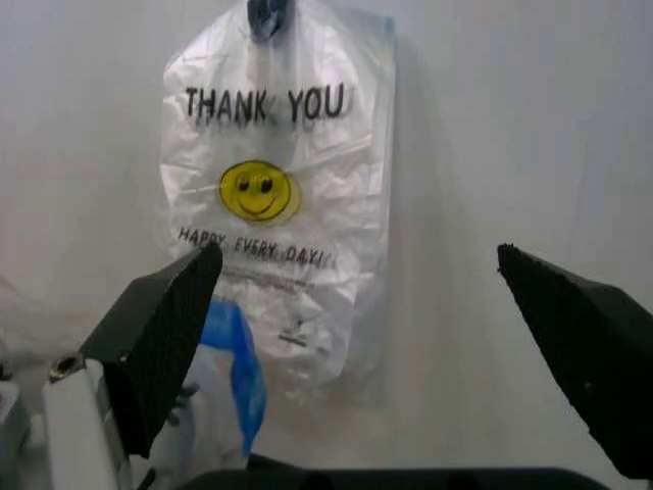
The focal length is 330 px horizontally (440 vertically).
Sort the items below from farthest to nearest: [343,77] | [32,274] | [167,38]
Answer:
[32,274] → [167,38] → [343,77]

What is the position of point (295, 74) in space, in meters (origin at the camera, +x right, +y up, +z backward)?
(-0.037, 0.163, -0.412)

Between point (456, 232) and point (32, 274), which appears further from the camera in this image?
point (32, 274)

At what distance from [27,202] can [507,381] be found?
0.84m

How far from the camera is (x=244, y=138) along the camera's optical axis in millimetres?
440

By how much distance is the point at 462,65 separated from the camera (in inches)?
15.98

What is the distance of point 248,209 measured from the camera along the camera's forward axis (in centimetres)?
43.7

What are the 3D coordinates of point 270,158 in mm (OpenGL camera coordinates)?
(-70, 87, -427)

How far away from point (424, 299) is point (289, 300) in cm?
18.4

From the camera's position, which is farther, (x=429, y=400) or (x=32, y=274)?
(x=32, y=274)

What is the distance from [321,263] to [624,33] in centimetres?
38.7

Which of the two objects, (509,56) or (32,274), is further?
(32,274)

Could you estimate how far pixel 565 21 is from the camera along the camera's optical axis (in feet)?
1.23

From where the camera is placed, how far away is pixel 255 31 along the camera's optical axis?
42.8cm

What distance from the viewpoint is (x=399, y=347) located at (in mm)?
460

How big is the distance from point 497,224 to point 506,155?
64 mm

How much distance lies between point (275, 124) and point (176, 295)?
0.36m

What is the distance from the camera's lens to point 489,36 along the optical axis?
1.297 ft

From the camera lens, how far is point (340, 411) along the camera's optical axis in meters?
0.49

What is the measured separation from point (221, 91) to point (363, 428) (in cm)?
41.1

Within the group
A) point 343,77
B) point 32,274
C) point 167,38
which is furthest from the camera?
point 32,274

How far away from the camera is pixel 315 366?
372 mm

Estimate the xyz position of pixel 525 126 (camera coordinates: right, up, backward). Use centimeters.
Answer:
(24.2, 11.1, -39.7)
